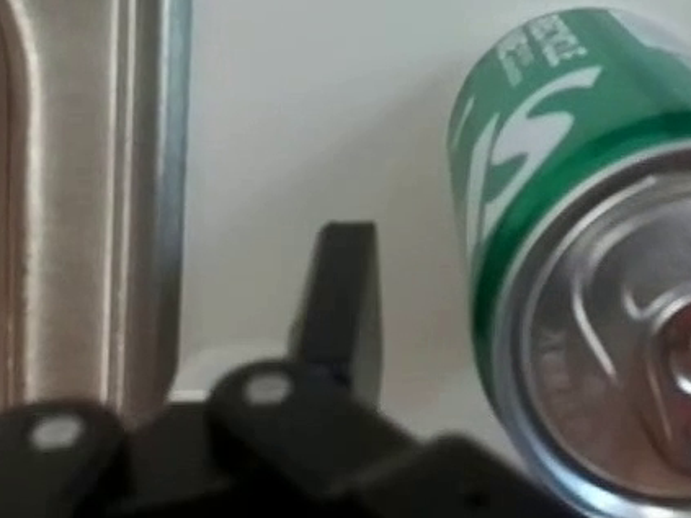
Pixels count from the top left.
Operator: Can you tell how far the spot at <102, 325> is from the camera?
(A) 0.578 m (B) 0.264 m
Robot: B
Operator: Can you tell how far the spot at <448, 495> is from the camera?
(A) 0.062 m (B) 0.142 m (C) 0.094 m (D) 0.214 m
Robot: C
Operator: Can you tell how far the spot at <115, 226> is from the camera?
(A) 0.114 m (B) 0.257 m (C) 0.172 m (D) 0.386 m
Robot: B
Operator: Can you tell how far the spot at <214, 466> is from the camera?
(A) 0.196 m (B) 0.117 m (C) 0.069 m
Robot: B
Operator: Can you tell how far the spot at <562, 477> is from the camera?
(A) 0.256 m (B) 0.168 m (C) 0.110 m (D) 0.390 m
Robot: B
